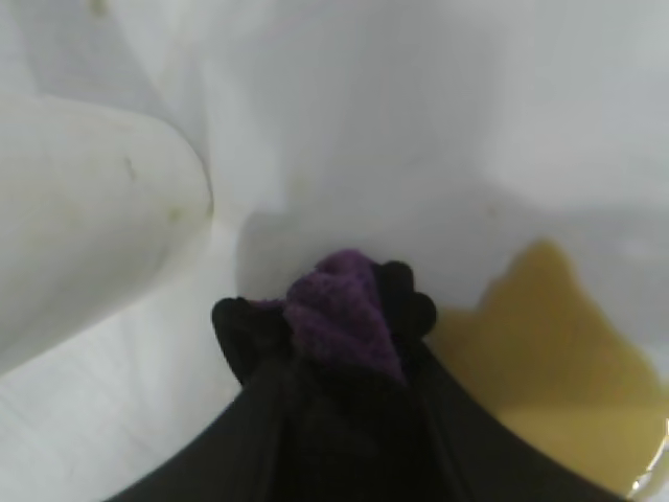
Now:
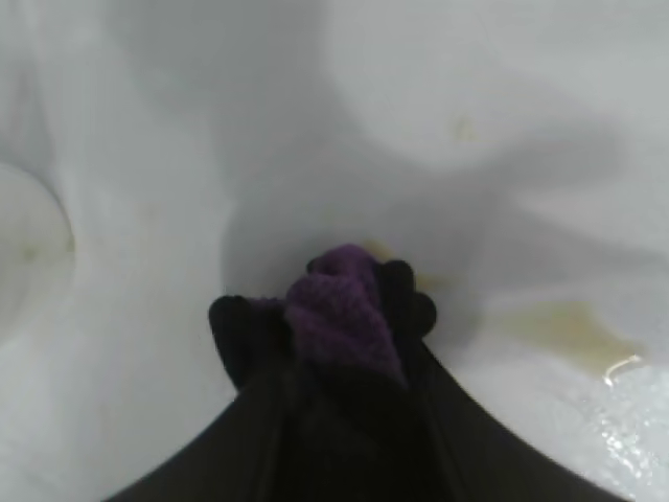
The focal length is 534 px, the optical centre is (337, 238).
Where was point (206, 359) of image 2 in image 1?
hidden
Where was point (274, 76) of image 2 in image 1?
[440, 29]
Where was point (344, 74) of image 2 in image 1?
[527, 30]
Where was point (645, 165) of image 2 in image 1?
out of view
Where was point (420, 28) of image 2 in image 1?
out of view
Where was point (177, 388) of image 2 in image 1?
hidden
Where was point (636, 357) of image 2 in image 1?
out of view
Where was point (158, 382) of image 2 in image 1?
hidden
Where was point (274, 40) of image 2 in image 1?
out of view
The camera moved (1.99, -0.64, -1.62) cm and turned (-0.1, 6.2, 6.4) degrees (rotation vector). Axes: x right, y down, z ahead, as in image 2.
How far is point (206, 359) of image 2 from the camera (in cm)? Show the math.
Match in image 1: hidden, so can't triangulate
Depth by eye ≈ 14.9 cm
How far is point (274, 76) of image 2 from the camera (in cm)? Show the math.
Match in image 1: (440, 29)
Lens distortion: small
Corrected for the turn = (440, 29) rotated by (0.1, -6.2, -6.4) degrees = (358, 24)
Disparity in x = 358 − 274 = 84 px
Pixels from centre = 358 − 337 = 21 px
Depth = (focal length × move right − pixels from centre × move ahead) ÷ disparity = (534 × 1.99 − 21 × (-1.62)) ÷ 84 = (1062.66 − (-34.02)) ÷ 84 = 1096.68 ÷ 84 = 13.1 cm
